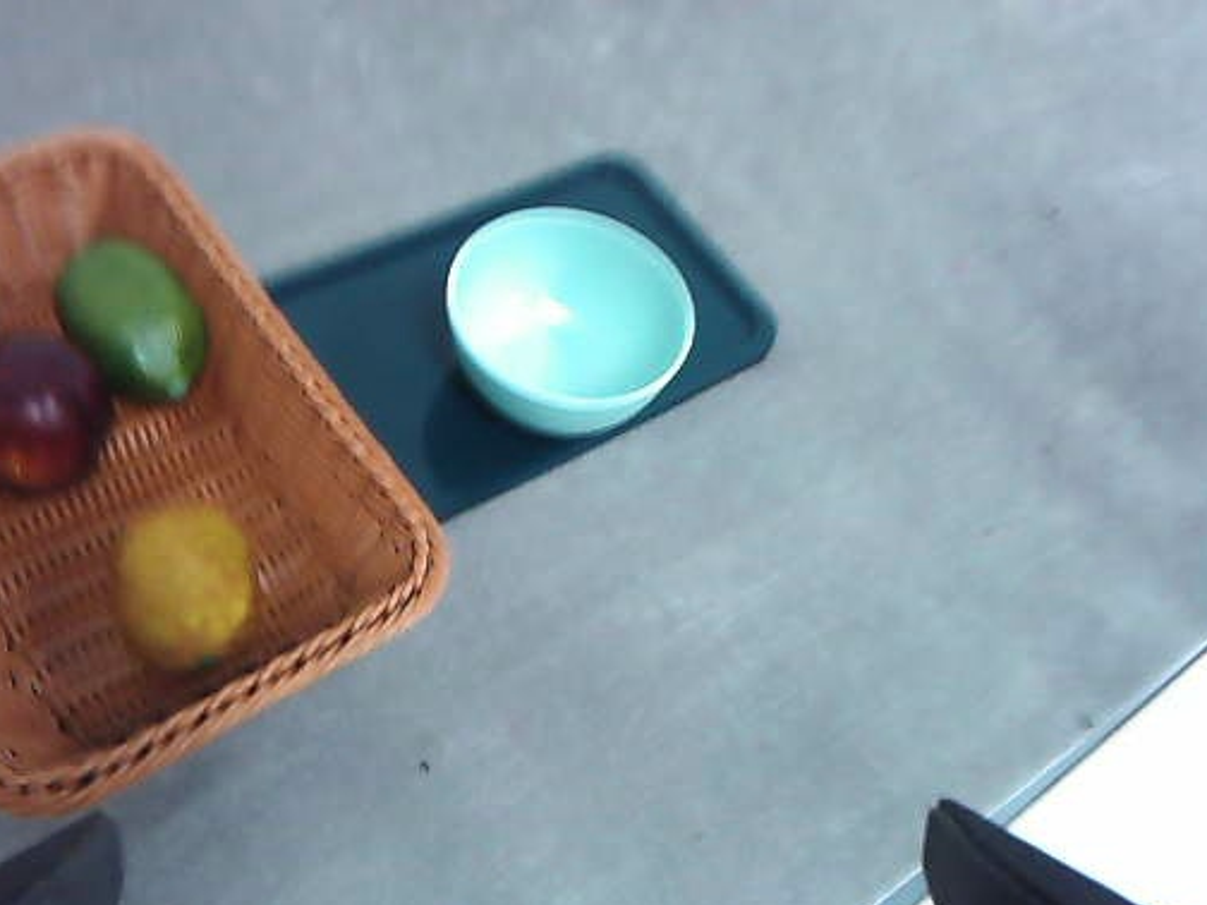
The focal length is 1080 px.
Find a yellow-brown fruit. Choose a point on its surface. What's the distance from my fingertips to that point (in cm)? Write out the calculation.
Where the fingertips would meet: pixel (536, 836), depth ≈ 12.3 cm
Yellow-brown fruit: pixel (187, 582), depth ≈ 41.9 cm
Forward = object depth - fingertip depth = 41.9 - 12.3 = 29.6 cm
Right of the fingertips ≈ -13.2 cm
Down from the fingertips ≈ -2.7 cm
Straight-line distance = √(forward² + right² + down²) = √(29.6² + (-13.2)² + (-2.7)²) = 32.5 cm
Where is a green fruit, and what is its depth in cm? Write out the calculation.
Pixel: (132, 319)
Edges: (79, 252), (191, 386)
Apparent size = √((191 - 79)² + (386 - 252)²) = 175 px
Actual size ≈ 7.4 cm
Distance from the camera = focal length · actual size / apparent size = 1080 · 7.4 / 175 = 45.7 cm
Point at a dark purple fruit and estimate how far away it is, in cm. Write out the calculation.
Pixel: (34, 410)
Edges: (5, 486), (58, 339)
Apparent size = √((58 - 5)² + (486 - 339)²) = 156 px
Actual size ≈ 6.4 cm
Distance from the camera = focal length · actual size / apparent size = 1080 · 6.4 / 156 = 44.3 cm
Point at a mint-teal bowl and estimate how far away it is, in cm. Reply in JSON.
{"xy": [571, 317], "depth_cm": 58.3}
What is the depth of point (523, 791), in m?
0.462
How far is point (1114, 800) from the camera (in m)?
0.512
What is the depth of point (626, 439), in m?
0.563
